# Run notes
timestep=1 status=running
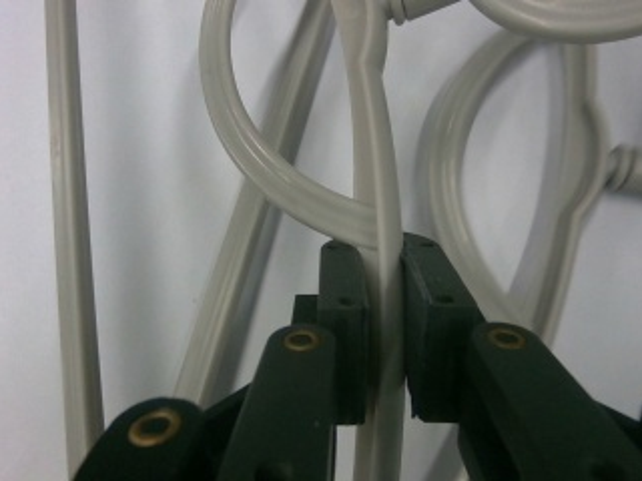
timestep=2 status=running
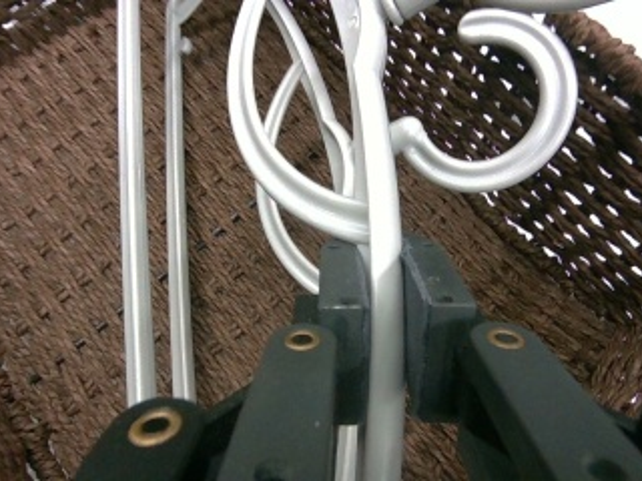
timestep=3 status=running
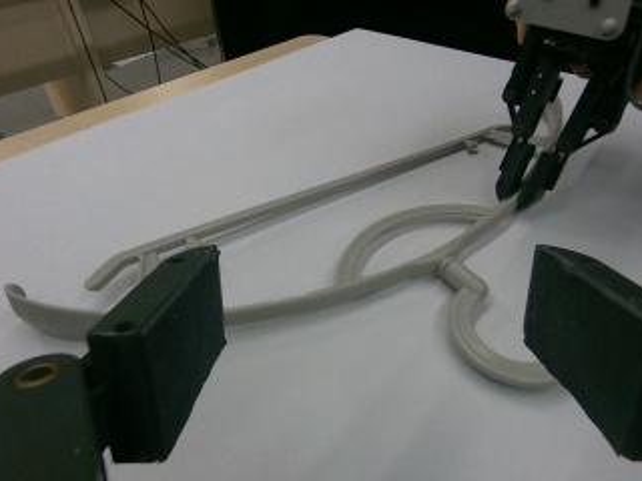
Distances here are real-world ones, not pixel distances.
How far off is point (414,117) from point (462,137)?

5.4 cm

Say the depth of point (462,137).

37.3 cm

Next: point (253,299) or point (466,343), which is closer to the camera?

point (466,343)

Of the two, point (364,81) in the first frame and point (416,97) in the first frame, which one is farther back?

point (416,97) in the first frame

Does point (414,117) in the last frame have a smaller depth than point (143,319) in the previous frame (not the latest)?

no

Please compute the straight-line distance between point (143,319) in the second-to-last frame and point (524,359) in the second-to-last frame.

19.0 cm

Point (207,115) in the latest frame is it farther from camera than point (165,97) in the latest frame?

no

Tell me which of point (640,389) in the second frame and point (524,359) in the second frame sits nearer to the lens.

point (524,359) in the second frame

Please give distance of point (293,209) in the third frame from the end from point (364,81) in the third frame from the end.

3.8 cm

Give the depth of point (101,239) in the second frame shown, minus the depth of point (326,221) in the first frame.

12.5 cm

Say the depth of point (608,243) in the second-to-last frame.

18.6 cm

